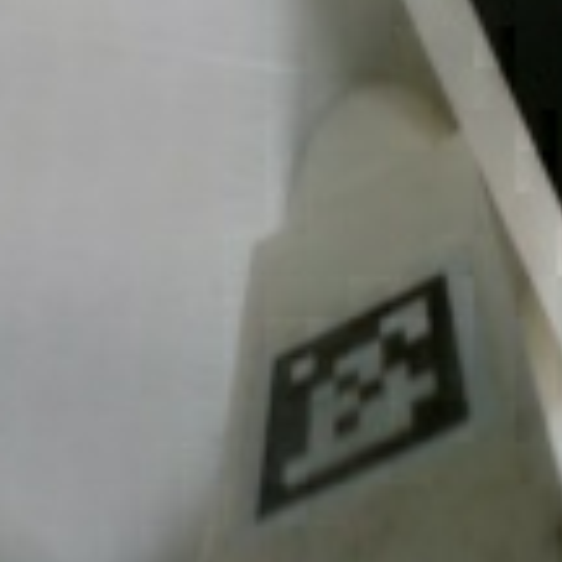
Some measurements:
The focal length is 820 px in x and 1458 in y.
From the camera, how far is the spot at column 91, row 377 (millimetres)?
151 millimetres
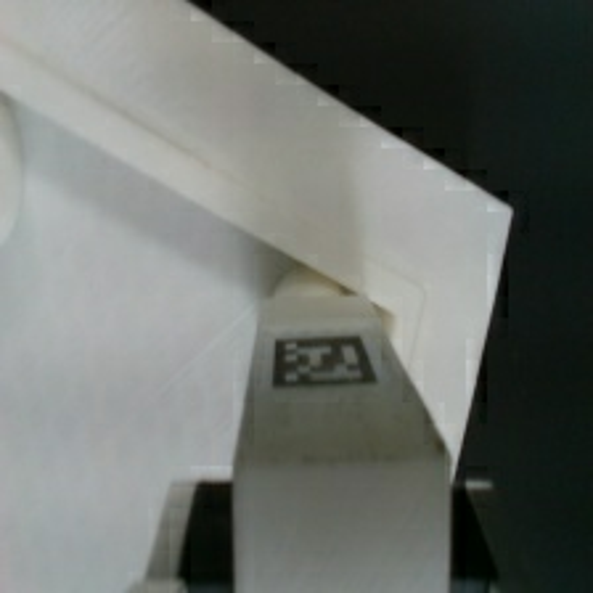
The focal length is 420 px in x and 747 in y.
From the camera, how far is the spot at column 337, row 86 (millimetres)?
140 millimetres
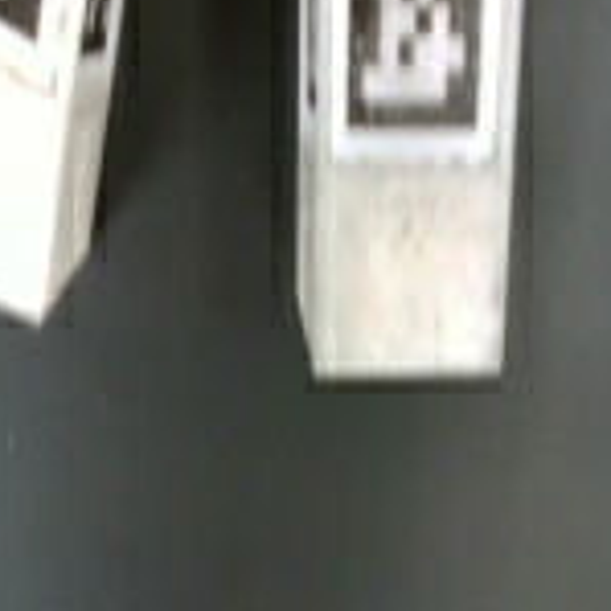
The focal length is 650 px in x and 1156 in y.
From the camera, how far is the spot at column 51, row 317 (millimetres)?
126 millimetres
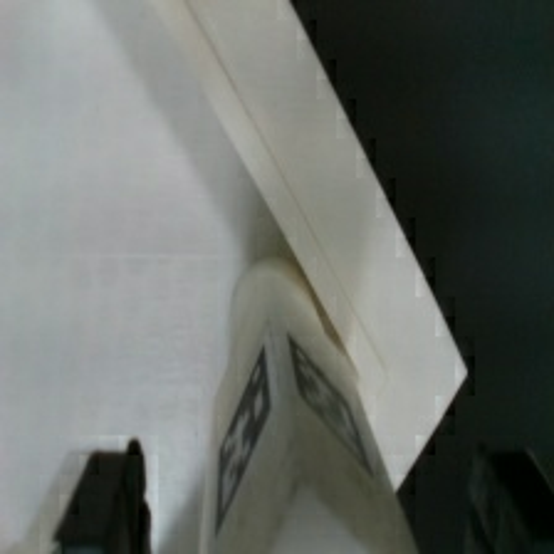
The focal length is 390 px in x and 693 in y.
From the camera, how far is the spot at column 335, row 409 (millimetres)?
88 millimetres
